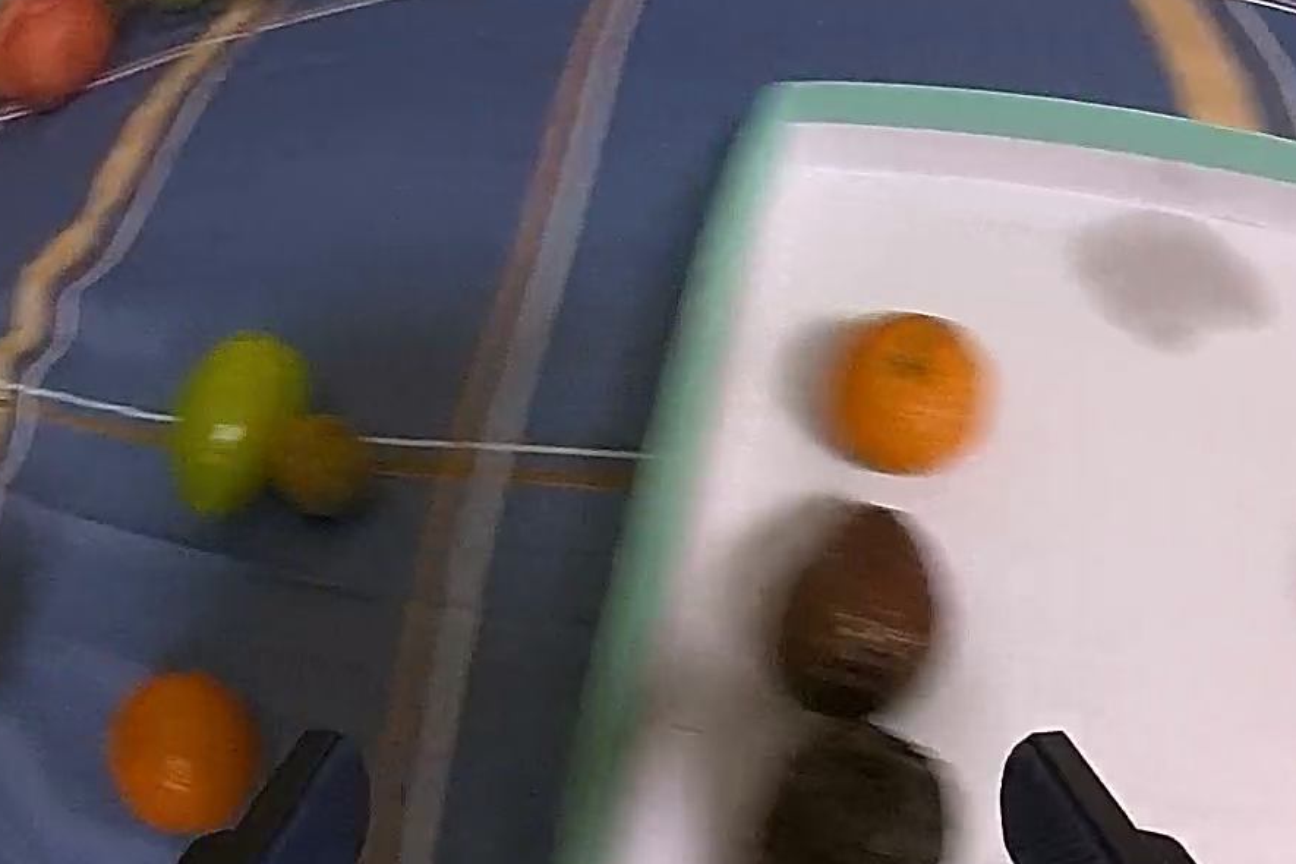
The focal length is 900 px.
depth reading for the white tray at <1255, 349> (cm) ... 19.2
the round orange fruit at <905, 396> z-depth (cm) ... 17.4
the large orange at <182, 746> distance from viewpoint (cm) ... 16.7
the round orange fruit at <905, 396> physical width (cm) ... 3.3
